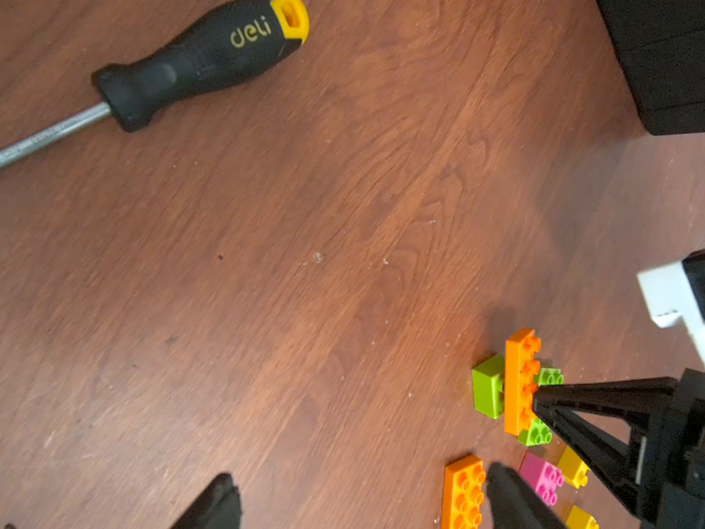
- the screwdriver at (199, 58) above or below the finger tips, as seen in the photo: Above.
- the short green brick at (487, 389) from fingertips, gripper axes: 3 in right, 5 in down, 6 in forward.
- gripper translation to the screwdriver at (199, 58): 3 in left, 3 in up, 4 in forward.
